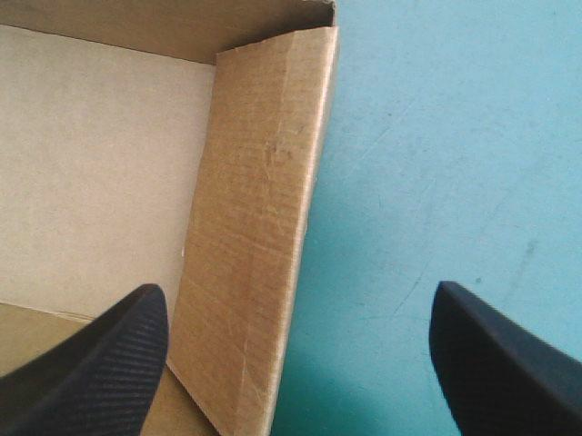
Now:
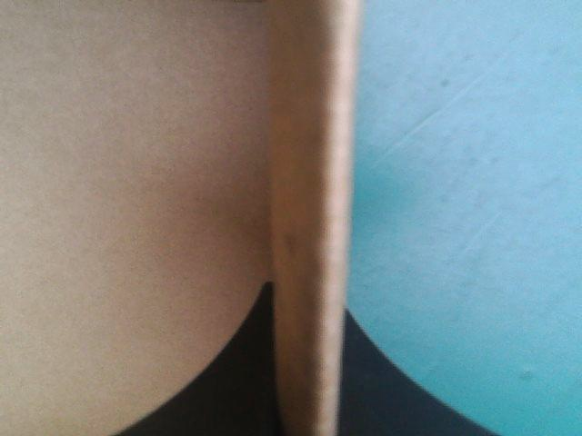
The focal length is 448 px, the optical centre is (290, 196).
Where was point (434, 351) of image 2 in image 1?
[416, 270]
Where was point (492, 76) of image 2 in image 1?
[414, 107]
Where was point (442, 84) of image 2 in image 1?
[389, 114]
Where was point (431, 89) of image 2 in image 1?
[384, 117]
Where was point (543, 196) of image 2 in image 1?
[457, 166]
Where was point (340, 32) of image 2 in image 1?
[333, 94]
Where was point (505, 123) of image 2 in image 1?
[426, 129]
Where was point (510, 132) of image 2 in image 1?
[430, 134]
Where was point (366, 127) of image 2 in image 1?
[354, 140]
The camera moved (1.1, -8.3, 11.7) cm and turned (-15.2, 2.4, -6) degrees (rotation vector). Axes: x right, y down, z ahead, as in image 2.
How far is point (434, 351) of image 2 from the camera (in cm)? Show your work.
Match in image 1: (416, 270)
Lens distortion: small
Corrected for the turn = (416, 270) rotated by (15.2, -2.4, 6) degrees = (393, 162)
Disparity in y = 162 - 351 = -189 px
Pixels from centre = 162 - 196 = -34 px
Depth = (focal length * move down - pixels from centre * move ahead) / disparity = (448 * (-8.3) - (-34) * 11.7) / (-189) = (-3718.4 - (-397.8)) / (-189) = -3320.6 / (-189) = 17.6 cm
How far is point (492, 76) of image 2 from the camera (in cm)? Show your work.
Match in image 1: (414, 107)
Lens distortion: small
Corrected for the turn = (414, 107) rotated by (15.2, -2.4, 6) degrees = (420, -10)
Disparity in y = -10 - 76 = -86 px
Pixels from centre = -10 - 196 = -206 px
Depth = (focal length * move down - pixels from centre * move ahead) / disparity = (448 * (-8.3) - (-206) * 11.7) / (-86) = (-3718.4 - (-2410.2)) / (-86) = -1308.2 / (-86) = 15.2 cm
